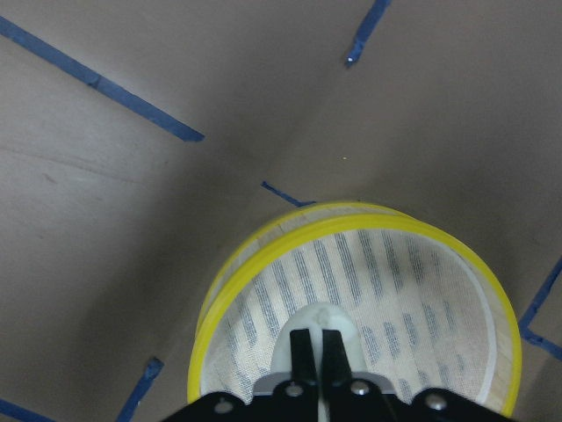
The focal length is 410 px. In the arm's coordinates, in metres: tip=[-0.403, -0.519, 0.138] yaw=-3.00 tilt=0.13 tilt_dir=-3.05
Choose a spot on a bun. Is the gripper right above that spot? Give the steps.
Bun: pixel (322, 317)
Going straight down, the gripper lands at: (288, 296)
Gap right in the image ≈ 0.006 m
Gap up in the image ≈ 0.013 m, after correcting for the viewing angle (in raw pixels, the point is below the landing spot)
Image right, in the arm's axes = (cos(yaw), sin(yaw)) = (cos(-3.00), sin(-3.00)) = (-0.990, -0.141)
Image up, in the arm's axes = (-sin(yaw), cos(yaw)) = (0.141, -0.990)
Move = gap right × image right + gap up × image up = 0.006 × (-0.990, -0.141) + 0.013 × (0.141, -0.990) = (-0.004, -0.014) m
Goal = tip + move = (-0.403, -0.519) + (-0.004, -0.014) = (-0.407, -0.533) m
Length of the move = √((-0.004)² + (-0.014)²) = 0.015 m
Lined up (within 0.02 m)? 0.015 < 0.02, so yes
